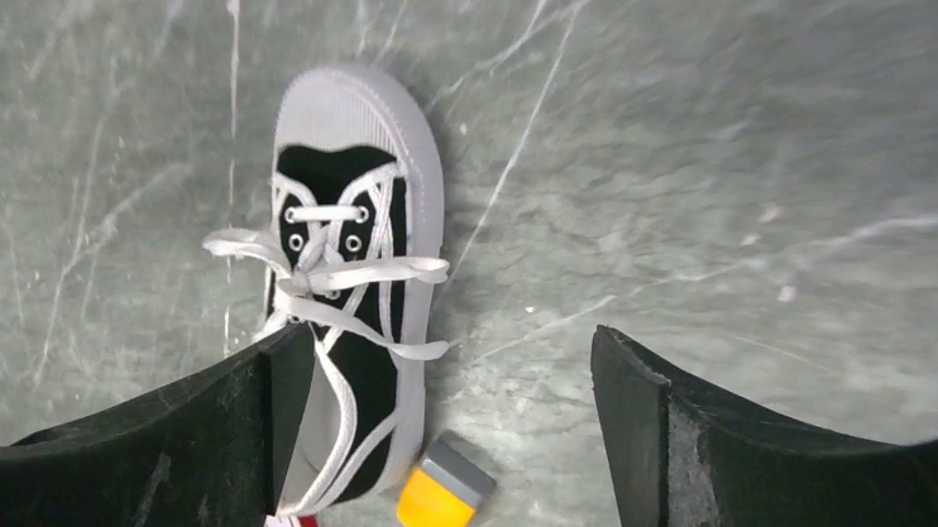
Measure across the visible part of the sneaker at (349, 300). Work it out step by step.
Physical span ≈ 22.9 cm
Edge pixels: (289, 87), (400, 480)
Span in the image = √((400 - 289)² + (480 - 87)²) = 408 px
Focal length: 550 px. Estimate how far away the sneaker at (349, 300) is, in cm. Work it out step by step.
Distance = focal length × physical span / span in the image = 550 × 22.9 / 408 = 30.9 cm
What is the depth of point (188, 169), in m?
0.376
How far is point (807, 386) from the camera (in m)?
0.269
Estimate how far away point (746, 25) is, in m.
0.260
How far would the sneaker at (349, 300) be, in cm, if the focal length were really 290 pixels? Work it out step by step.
Distance = focal length × physical span / span in the image = 290 × 22.9 / 408 = 16.3 cm
